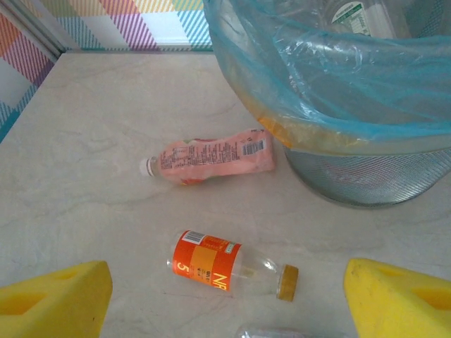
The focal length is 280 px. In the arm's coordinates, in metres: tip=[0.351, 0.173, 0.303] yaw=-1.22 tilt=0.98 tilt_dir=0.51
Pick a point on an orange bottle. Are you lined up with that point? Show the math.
Orange bottle: pixel (219, 264)
Going straight down, the gripper lands at: (282, 309)
Offset right in the image: about -0.063 m
Offset up in the image: about 0.046 m
Image right, in the arm's axes = (cos(yaw), sin(yaw)) = (cos(-1.22), sin(-1.22)) = (0.344, -0.939)
Image up, in the arm's axes = (-sin(yaw), cos(yaw)) = (0.939, 0.344)
Move = offset right * image right + offset up * image up = -0.063 * (0.344, -0.939) + 0.046 * (0.939, 0.344) = (0.022, 0.075) m
Target = tip + move = (0.351, 0.173) + (0.022, 0.075) = (0.373, 0.248) m
Distance to move = sqrt(0.022^2 + 0.075^2) = 0.078 m
Lined up (within 0.02 m)? 0.078 >= 0.02, so no
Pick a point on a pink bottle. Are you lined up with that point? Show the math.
Pink bottle: pixel (212, 158)
Going straight down, the gripper lands at: (282, 309)
Offset right in the image: about -0.072 m
Offset up in the image: about 0.189 m
Image right, in the arm's axes = (cos(yaw), sin(yaw)) = (cos(-1.22), sin(-1.22)) = (0.344, -0.939)
Image up, in the arm's axes = (-sin(yaw), cos(yaw)) = (0.939, 0.344)
Move = offset right * image right + offset up * image up = -0.072 * (0.344, -0.939) + 0.189 * (0.939, 0.344) = (0.153, 0.133) m
Target = tip + move = (0.351, 0.173) + (0.153, 0.133) = (0.504, 0.306) m
Distance to move = sqrt(0.153^2 + 0.133^2) = 0.203 m
Lined up (within 0.02 m)? 0.203 >= 0.02, so no
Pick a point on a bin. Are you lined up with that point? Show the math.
Bin: pixel (366, 179)
Going straight down, the gripper lands at: (282, 309)
Offset right in the image: about 0.102 m
Offset up in the image: about 0.111 m
Image right, in the arm's axes = (cos(yaw), sin(yaw)) = (cos(-1.22), sin(-1.22)) = (0.344, -0.939)
Image up, in the arm's axes = (-sin(yaw), cos(yaw)) = (0.939, 0.344)
Move = offset right * image right + offset up * image up = 0.102 * (0.344, -0.939) + 0.111 * (0.939, 0.344) = (0.139, -0.058) m
Target = tip + move = (0.351, 0.173) + (0.139, -0.058) = (0.490, 0.115) m
Distance to move = sqrt(0.139^2 + (-0.058)^2) = 0.151 m
Lined up (within 0.02 m)? 0.151 >= 0.02, so no
